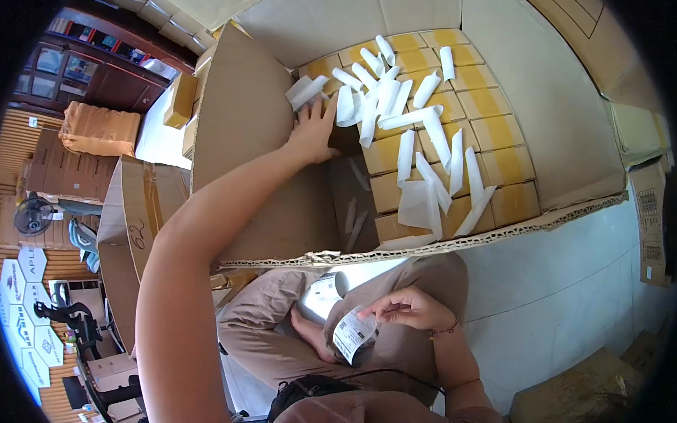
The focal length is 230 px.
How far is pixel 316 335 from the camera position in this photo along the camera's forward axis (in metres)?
0.549

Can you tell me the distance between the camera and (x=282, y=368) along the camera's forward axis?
464 millimetres

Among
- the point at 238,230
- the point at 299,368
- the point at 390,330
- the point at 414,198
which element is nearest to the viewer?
the point at 238,230

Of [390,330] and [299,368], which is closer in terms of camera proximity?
[390,330]

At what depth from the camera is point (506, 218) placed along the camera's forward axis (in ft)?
0.975

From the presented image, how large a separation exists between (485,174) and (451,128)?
0.321 feet

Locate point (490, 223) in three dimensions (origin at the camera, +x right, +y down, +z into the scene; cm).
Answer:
(24.7, 1.6, 30.6)

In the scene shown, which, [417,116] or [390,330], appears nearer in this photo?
[417,116]

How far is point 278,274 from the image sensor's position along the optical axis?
0.567m

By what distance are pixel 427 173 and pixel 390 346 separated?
355 mm

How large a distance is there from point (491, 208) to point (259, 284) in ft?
1.845

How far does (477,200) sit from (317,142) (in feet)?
0.868

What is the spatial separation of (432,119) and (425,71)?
13.7 centimetres

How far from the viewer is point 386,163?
0.378 metres

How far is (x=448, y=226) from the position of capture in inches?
12.55

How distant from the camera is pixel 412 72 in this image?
1.220ft

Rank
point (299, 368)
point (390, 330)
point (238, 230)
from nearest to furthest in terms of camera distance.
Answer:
point (238, 230) → point (390, 330) → point (299, 368)

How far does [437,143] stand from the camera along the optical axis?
0.331 m

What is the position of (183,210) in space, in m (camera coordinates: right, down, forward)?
(-0.146, -0.003, 0.178)

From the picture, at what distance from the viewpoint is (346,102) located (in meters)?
0.385

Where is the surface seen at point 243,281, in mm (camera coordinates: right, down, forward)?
(-252, 185, 544)

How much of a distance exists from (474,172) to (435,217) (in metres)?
0.096
